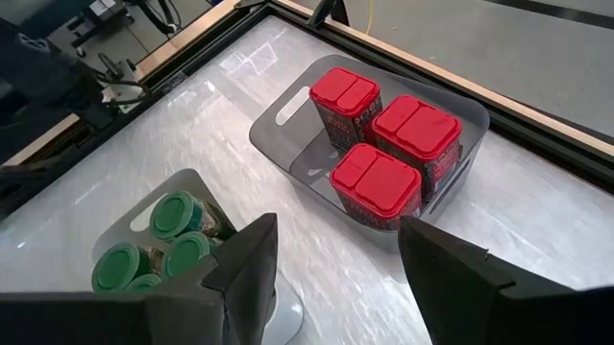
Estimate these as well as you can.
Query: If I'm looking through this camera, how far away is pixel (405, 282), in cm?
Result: 28.3 centimetres
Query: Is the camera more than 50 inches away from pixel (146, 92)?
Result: nope
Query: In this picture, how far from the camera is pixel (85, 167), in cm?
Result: 55.0 centimetres
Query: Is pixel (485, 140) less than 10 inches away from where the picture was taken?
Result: nope
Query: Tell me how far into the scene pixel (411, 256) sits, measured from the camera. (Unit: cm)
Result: 9.4 centimetres
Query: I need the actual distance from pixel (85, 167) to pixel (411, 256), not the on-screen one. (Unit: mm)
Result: 625 millimetres
